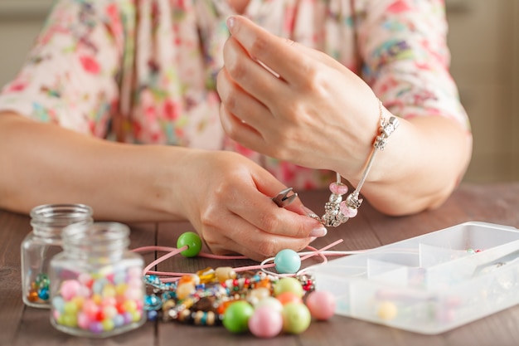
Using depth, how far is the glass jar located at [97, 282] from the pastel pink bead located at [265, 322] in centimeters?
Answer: 11.0
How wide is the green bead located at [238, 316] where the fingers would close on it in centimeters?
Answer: 2.1
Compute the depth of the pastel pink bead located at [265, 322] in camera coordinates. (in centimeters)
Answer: 72.8
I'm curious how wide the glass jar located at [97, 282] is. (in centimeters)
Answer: 5.9
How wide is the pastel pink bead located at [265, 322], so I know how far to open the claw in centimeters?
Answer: 2.1
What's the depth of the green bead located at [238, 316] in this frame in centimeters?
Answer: 73.7
